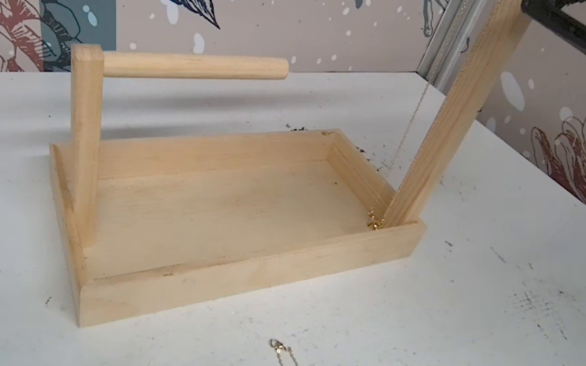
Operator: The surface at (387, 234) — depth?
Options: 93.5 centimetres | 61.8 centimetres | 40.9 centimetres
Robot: 40.9 centimetres
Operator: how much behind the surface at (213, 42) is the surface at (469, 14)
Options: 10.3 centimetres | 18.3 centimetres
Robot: 18.3 centimetres
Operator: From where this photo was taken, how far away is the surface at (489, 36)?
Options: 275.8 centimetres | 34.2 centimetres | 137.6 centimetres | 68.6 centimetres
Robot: 34.2 centimetres
